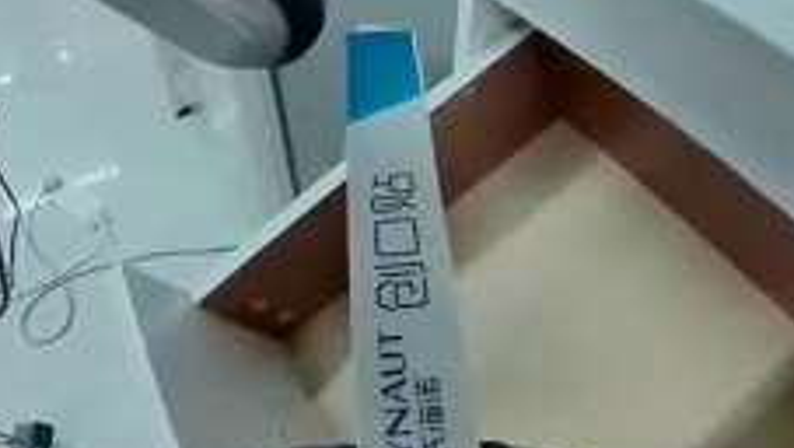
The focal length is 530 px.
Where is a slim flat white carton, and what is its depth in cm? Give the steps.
Location: (403, 334)
Opposite edges: (352, 292), (450, 287)
Size in pixels = √((450 - 352)² + (292 - 287)²) = 98 px
True size ≈ 2.1 cm
Distance = focal length · true size / size in pixels = 530 · 2.1 / 98 = 11.4 cm
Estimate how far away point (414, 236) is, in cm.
11.8
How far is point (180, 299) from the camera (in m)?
0.298
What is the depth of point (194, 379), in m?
0.251
